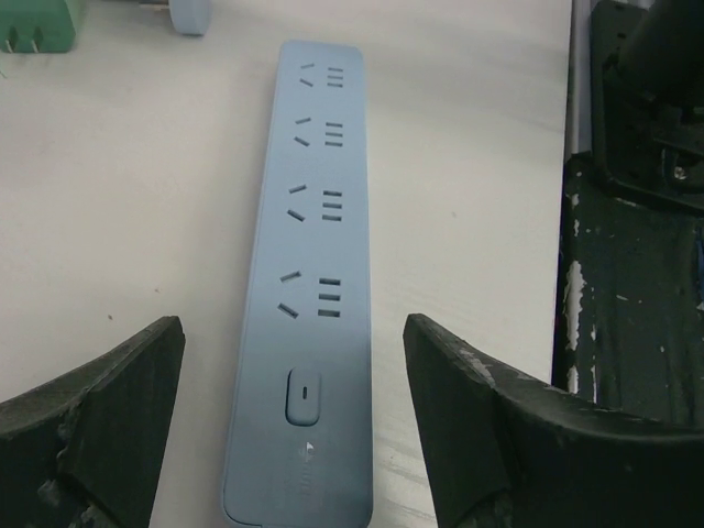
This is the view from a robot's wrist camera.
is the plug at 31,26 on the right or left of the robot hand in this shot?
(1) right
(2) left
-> 2
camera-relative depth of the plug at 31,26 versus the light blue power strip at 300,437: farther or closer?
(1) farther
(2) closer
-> 1
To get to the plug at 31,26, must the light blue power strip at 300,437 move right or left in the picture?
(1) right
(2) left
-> 2
